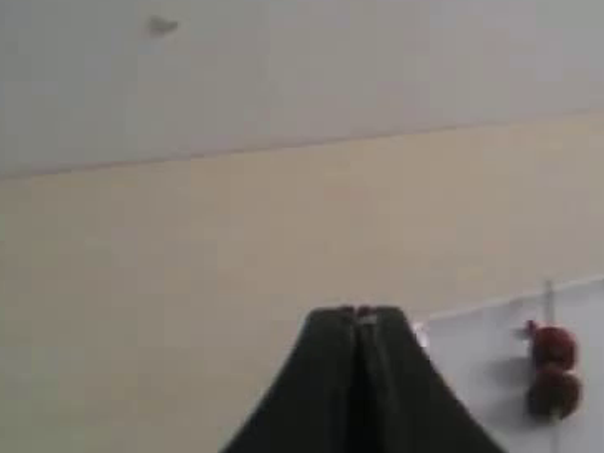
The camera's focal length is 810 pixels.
closer to camera: the spot at pixel x=380, y=360 or the spot at pixel x=415, y=153? Answer: spot at pixel x=380, y=360
closer to camera: the spot at pixel x=138, y=296 or the spot at pixel x=462, y=428? Answer: spot at pixel x=462, y=428
closer to camera: the spot at pixel x=603, y=292 or the spot at pixel x=62, y=93? Answer: spot at pixel x=603, y=292
